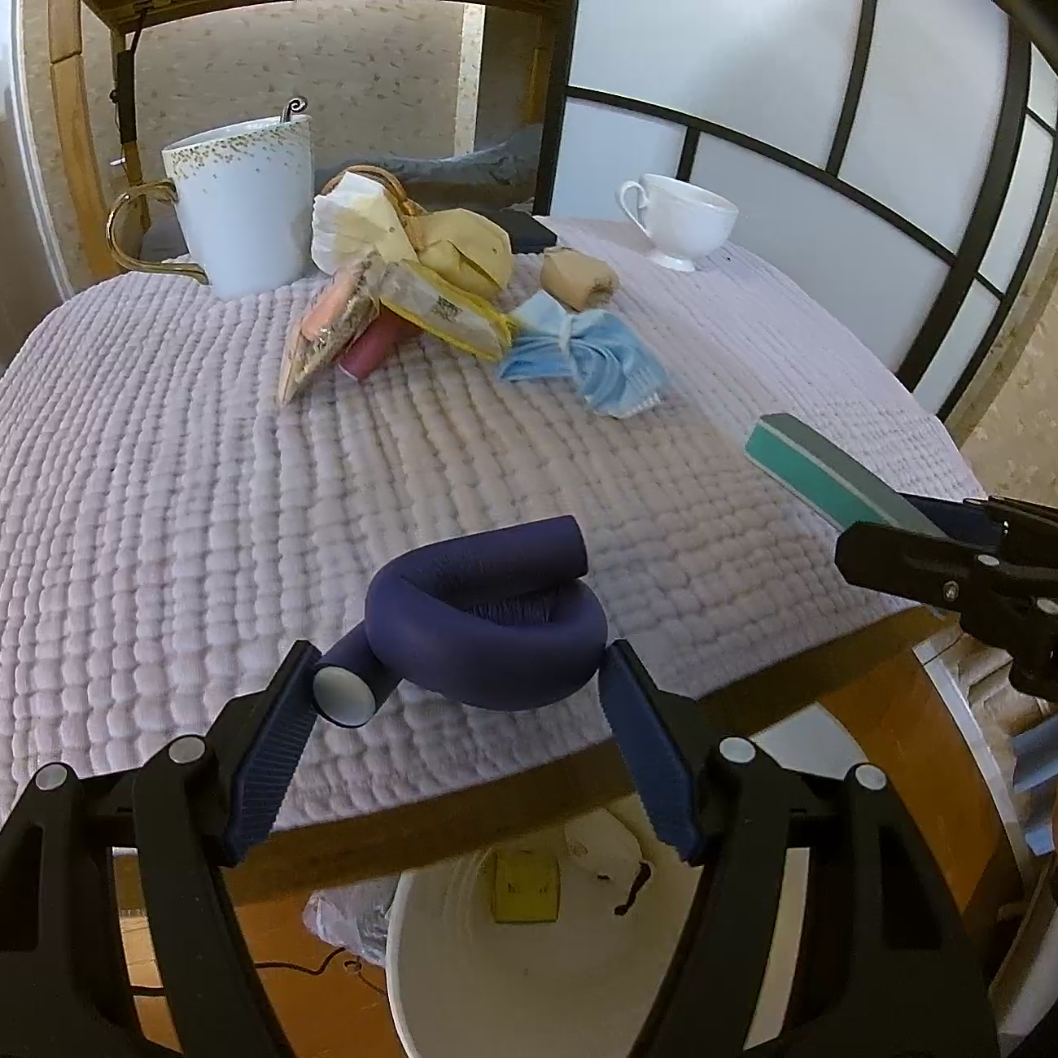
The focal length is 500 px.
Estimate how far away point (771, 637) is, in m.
0.15
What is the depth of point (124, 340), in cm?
25.4
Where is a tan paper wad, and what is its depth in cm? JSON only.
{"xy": [578, 277], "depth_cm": 25.9}
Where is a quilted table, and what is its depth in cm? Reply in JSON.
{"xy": [138, 504], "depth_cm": 17.5}
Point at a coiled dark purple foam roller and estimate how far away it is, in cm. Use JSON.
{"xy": [504, 644], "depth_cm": 9.9}
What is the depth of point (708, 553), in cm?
17.6
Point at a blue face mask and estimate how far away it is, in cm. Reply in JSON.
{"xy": [586, 358], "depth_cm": 19.7}
